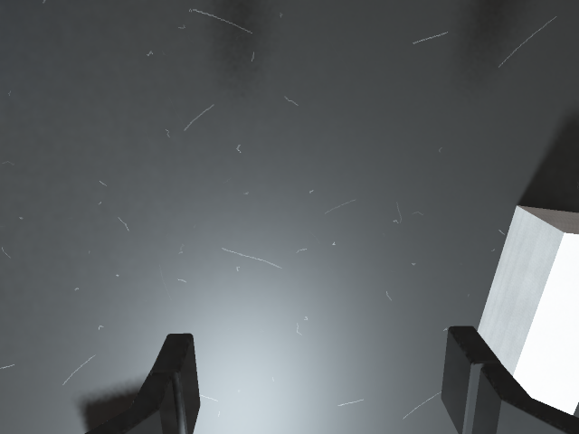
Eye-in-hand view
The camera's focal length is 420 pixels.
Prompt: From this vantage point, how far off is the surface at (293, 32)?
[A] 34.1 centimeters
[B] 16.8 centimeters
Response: [B]

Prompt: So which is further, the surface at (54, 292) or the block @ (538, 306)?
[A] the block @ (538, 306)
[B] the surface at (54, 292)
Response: [B]

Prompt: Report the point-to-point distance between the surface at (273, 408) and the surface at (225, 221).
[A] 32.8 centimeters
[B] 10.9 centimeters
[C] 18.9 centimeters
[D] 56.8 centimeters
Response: [B]

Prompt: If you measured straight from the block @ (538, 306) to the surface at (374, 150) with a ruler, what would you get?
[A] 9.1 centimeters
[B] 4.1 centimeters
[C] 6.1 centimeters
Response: [A]

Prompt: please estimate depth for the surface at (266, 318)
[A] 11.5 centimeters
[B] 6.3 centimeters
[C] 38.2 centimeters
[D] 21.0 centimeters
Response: [D]

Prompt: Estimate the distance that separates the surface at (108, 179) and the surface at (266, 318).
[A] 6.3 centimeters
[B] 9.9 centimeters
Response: [B]

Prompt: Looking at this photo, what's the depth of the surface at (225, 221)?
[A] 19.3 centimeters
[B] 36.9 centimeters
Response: [A]

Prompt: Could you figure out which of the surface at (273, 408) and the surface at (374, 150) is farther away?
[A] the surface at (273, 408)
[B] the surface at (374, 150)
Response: [A]

